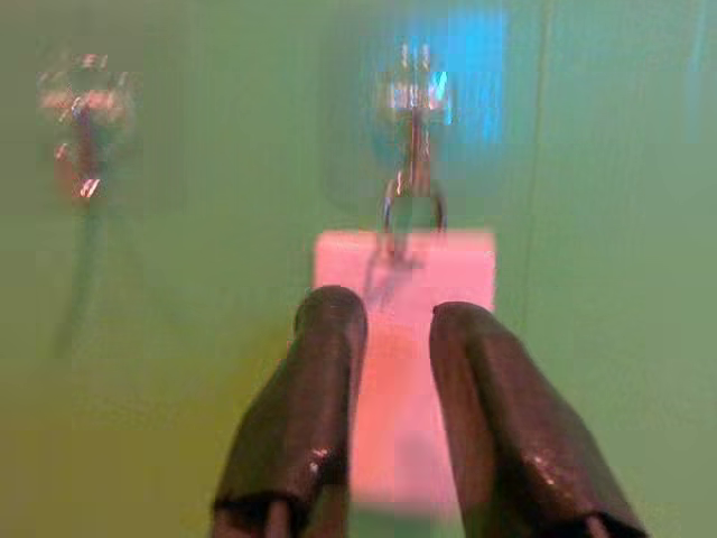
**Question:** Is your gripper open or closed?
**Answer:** Open

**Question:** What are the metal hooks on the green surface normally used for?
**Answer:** Hanging things up

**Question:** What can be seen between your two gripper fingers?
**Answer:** A pale, pinkish-white tag

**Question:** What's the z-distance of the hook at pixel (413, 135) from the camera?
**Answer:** 13.4 cm

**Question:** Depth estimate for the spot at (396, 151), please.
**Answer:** 13.4 cm

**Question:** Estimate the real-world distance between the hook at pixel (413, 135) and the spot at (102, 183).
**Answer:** 9.1 cm

